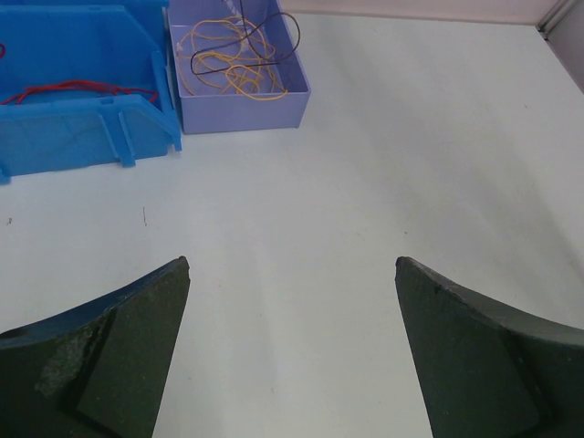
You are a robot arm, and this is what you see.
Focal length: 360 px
[INFO] pixel (x=232, y=187) distance from viewpoint: 18.2 inches.
[INFO] pixel (x=103, y=399) camera depth: 3.3 inches.
[INFO] dist pixel (x=103, y=399) to pixel (x=392, y=206): 18.2 inches.
